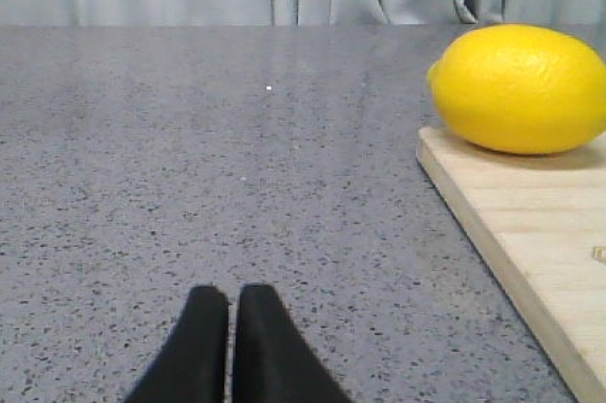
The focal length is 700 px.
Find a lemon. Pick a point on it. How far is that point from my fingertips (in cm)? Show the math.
Where the fingertips would meet: at (231, 335), depth ≈ 11.6 cm
Lemon: at (527, 90), depth ≈ 32.6 cm
Forward = object depth - fingertip depth = 32.6 - 11.6 = 21.0 cm
Right of the fingertips ≈ 13.6 cm
Down from the fingertips ≈ -5.4 cm
Straight-line distance = √(forward² + right² + down²) = √(21.0² + 13.6² + (-5.4)²) = 25.6 cm
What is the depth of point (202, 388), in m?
0.081
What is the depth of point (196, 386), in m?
0.082
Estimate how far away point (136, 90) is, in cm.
51.8
